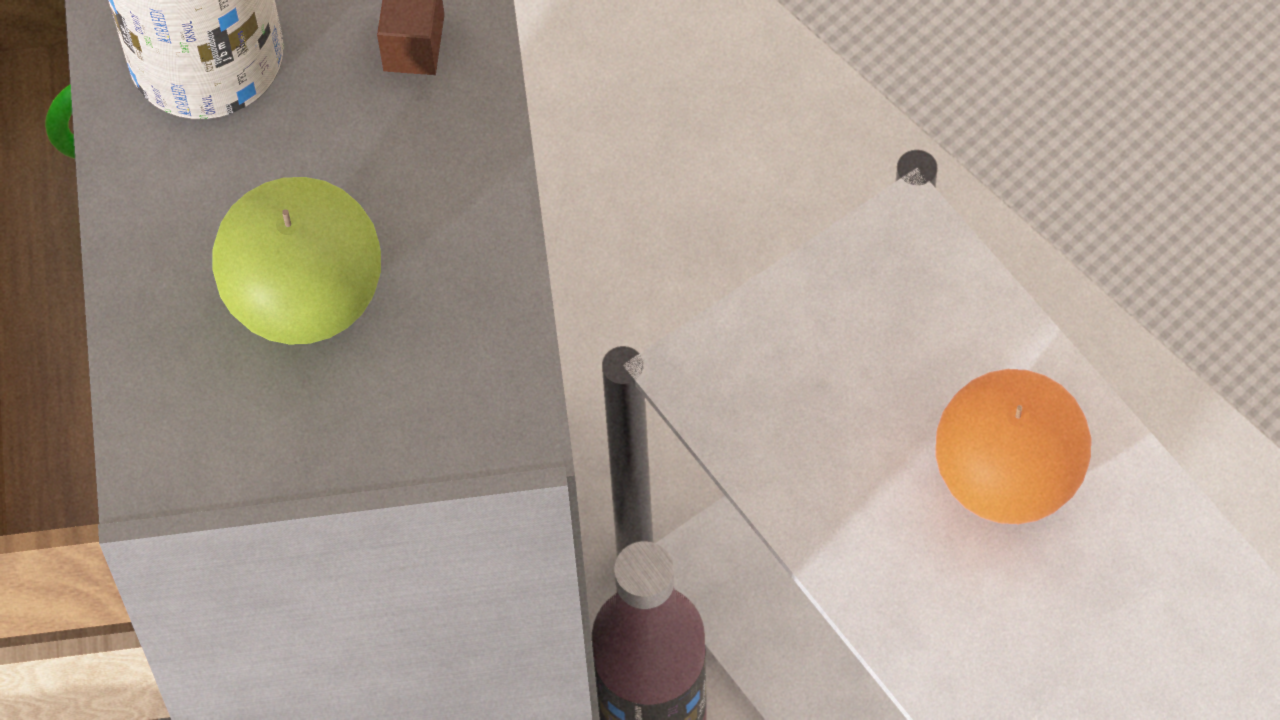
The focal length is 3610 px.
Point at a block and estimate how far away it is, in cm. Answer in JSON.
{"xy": [410, 35], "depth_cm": 149.9}
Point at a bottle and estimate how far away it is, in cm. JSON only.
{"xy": [649, 643], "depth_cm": 187.2}
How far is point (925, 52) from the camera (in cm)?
295.2
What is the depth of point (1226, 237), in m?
2.872
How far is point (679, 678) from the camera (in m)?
1.898
